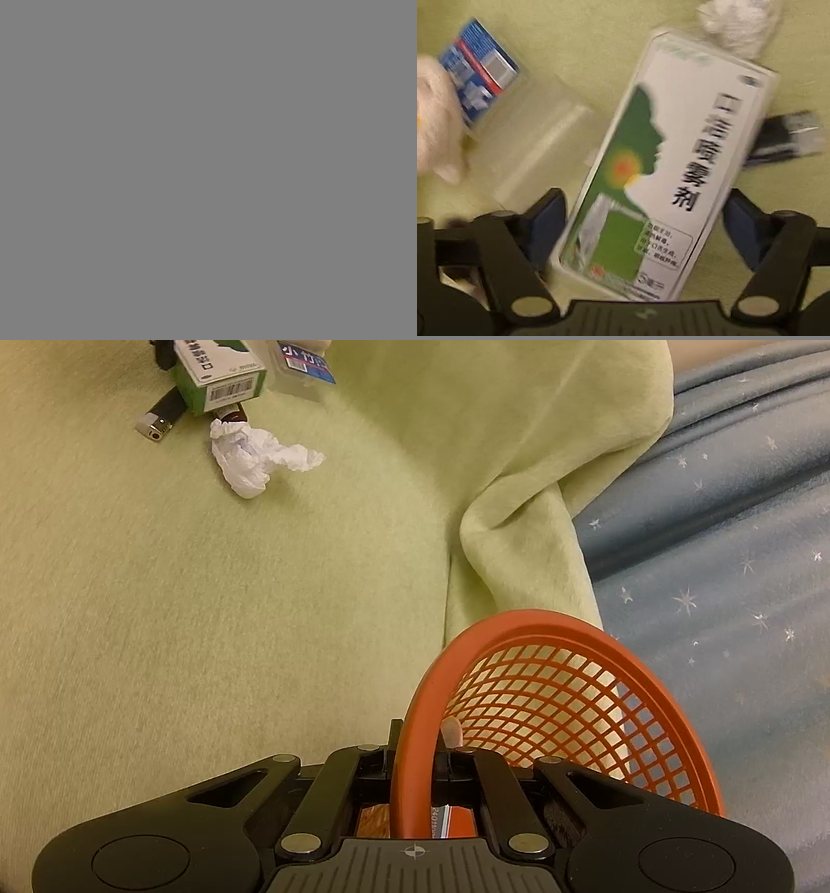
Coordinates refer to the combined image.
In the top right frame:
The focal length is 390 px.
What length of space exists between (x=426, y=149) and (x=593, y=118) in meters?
0.096

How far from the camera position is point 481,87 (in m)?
0.222

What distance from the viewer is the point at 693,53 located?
0.131 metres

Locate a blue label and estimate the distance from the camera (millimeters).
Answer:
[484, 73], 224 millimeters

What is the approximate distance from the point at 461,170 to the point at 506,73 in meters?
0.074

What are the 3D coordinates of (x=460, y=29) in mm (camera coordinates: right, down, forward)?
(-138, -110, 291)

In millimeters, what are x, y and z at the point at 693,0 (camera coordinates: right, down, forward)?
(44, -104, 224)

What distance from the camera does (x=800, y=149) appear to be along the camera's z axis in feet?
0.577

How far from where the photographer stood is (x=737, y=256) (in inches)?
7.16

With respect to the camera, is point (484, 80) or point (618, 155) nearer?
point (618, 155)

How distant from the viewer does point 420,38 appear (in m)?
0.264

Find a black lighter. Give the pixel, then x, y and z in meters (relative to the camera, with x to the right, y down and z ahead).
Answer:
[790,133], at (0.081, -0.015, 0.176)

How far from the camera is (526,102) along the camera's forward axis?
0.228 m

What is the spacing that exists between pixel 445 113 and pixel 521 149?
0.048 meters

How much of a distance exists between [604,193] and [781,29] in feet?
0.474

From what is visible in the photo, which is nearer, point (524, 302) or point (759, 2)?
point (524, 302)

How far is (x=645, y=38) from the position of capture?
0.229 meters

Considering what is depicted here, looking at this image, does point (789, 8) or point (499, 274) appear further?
point (789, 8)

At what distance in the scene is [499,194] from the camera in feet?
0.708
